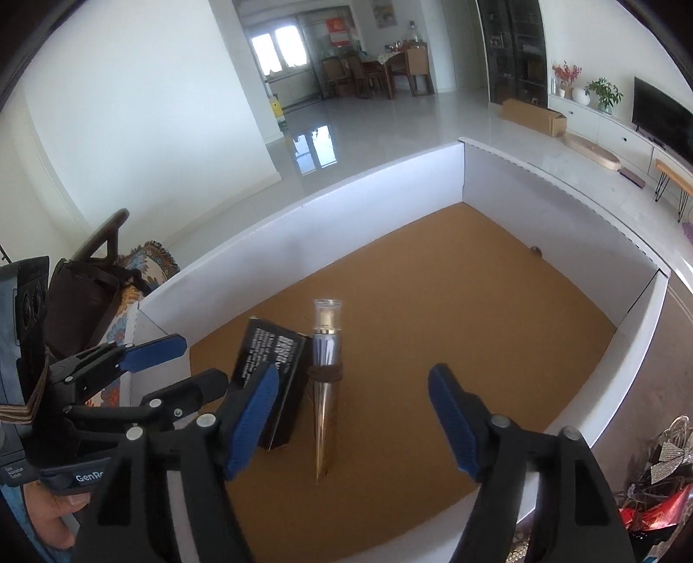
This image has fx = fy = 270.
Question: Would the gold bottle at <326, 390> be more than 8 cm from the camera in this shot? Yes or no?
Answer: yes

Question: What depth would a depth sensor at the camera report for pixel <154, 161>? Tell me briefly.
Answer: The camera is 116.5 cm from pixel <154, 161>.

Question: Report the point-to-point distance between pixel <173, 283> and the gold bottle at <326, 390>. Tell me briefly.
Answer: Approximately 19.3 cm.

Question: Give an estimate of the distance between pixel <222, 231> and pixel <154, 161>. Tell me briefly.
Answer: 69.7 cm or so.

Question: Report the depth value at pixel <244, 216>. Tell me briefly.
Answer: Roughly 157.8 cm from the viewpoint.

